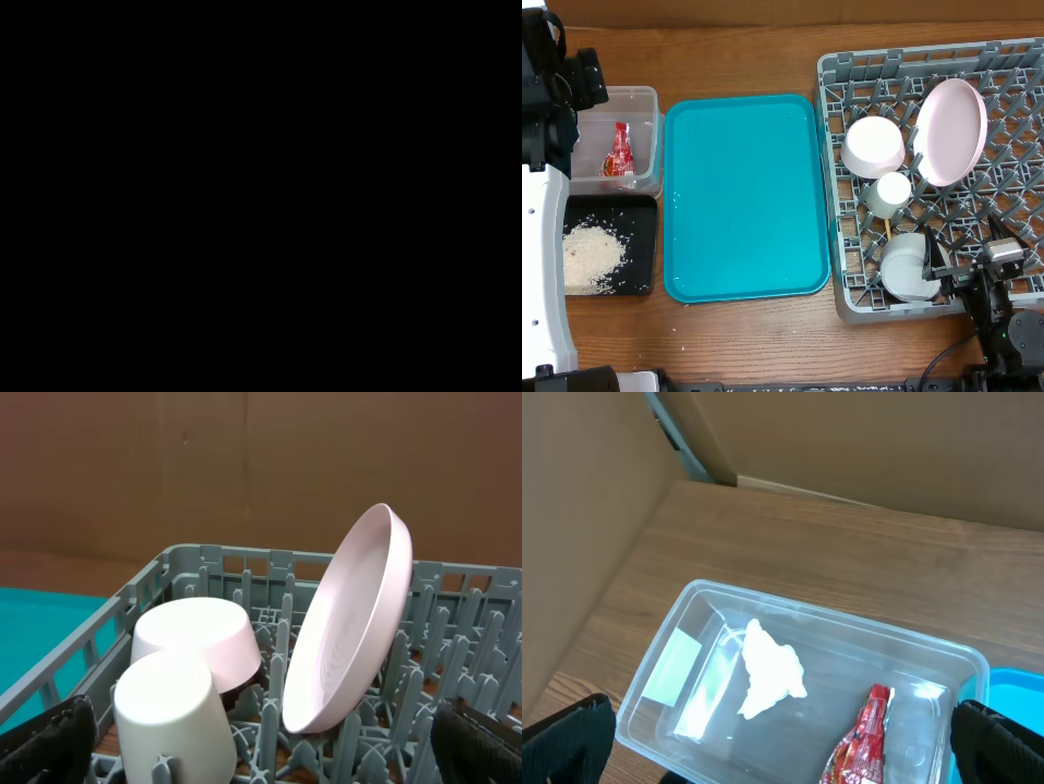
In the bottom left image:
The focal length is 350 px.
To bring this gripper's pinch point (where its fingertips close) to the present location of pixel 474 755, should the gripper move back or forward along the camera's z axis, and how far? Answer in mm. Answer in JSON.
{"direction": "back", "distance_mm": 18}

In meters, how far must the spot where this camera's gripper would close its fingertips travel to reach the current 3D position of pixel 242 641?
0.205

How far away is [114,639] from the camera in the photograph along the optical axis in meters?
0.348

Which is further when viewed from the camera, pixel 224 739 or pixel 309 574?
pixel 309 574

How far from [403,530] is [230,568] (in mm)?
296

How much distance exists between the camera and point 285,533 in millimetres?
596

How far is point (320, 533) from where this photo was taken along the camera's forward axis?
583 mm

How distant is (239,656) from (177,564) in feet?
0.724

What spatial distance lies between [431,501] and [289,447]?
229 millimetres

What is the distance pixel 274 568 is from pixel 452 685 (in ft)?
0.802

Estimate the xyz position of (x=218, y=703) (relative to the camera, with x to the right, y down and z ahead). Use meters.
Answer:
(-0.027, 0.071, 0.219)

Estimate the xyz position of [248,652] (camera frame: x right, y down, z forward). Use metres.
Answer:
(-0.011, 0.056, 0.304)

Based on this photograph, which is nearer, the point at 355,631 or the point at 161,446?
the point at 355,631

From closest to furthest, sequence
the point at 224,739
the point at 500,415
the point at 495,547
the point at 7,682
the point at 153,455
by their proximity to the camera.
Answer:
the point at 224,739 < the point at 7,682 < the point at 500,415 < the point at 495,547 < the point at 153,455

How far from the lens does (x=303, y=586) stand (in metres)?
0.466

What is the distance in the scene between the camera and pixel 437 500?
1.731 feet

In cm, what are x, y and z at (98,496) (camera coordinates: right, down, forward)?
(-30.0, -16.8, 64.9)

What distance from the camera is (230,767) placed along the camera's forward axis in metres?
0.239

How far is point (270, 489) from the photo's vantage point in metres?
0.570

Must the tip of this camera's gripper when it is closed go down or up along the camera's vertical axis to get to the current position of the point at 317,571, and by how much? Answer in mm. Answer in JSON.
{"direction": "up", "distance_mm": 57}

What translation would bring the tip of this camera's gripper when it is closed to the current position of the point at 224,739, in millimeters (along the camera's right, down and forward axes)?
(-24, 63, 132)

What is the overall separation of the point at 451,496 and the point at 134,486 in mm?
518

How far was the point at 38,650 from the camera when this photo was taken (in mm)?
418

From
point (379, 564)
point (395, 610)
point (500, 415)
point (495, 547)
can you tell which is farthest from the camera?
point (495, 547)

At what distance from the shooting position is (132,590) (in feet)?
1.207

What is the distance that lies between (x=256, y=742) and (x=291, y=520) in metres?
0.382

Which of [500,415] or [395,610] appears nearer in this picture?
[395,610]
